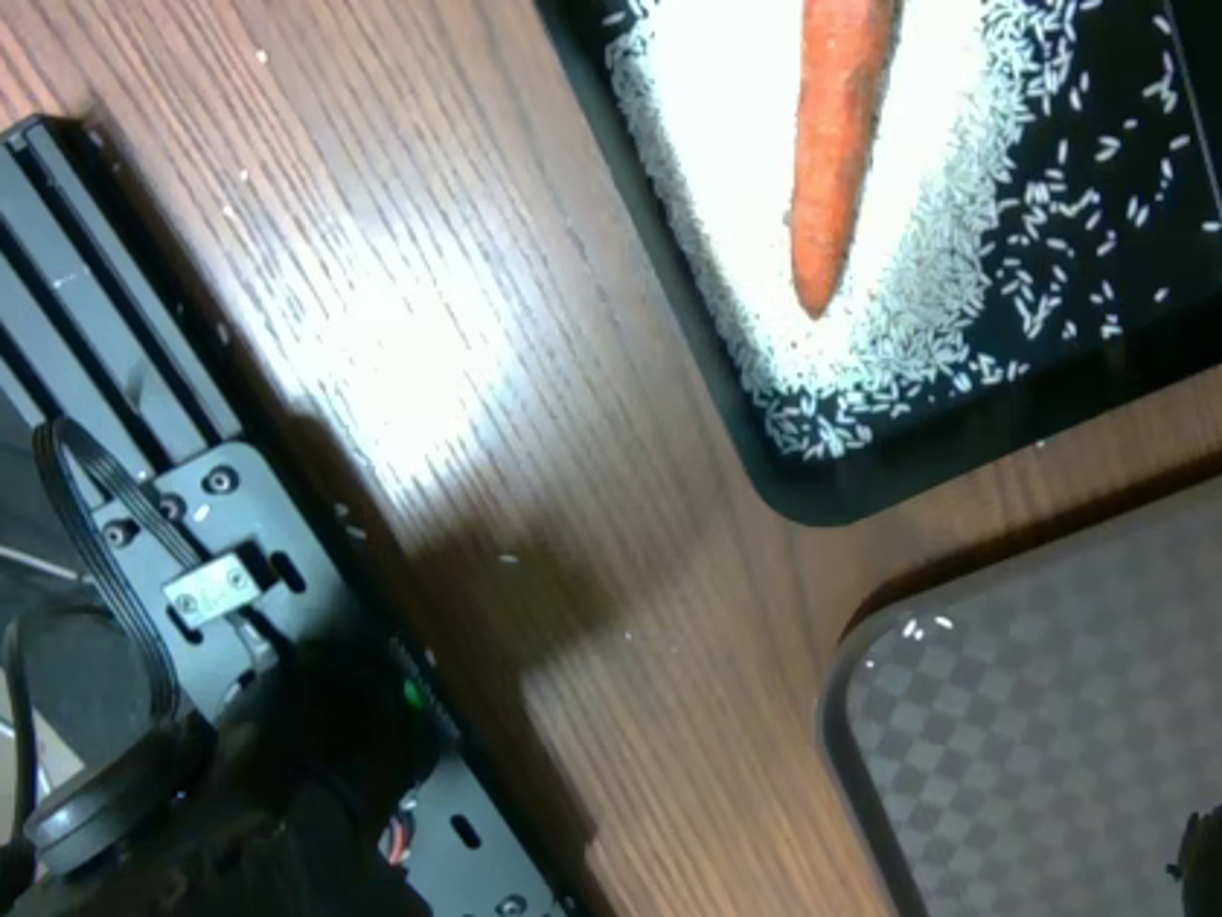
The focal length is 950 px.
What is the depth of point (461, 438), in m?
0.322
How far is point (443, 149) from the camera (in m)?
0.293
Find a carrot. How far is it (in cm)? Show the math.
Position in the image: (842, 100)
Opposite edges: (795, 154), (868, 159)
Apparent size = √((868 − 795)² + (159 − 154)²) = 73 px
True size ≈ 2.2 cm
Depth = focal length × true size / apparent size = 950 × 2.2 / 73 = 28.6 cm
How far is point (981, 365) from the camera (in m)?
0.318
